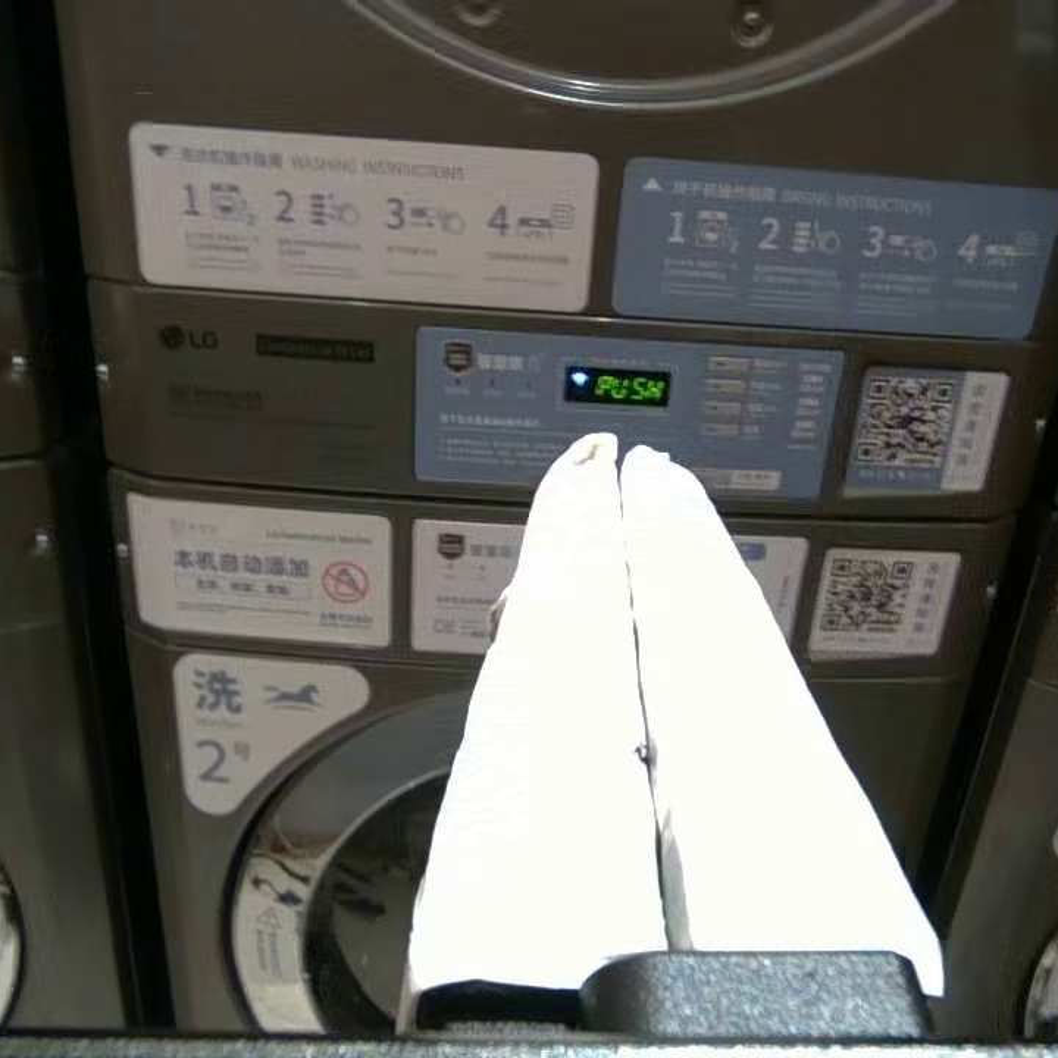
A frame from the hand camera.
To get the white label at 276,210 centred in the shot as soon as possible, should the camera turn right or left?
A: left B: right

A

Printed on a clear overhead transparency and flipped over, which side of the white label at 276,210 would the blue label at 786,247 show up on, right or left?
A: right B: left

B

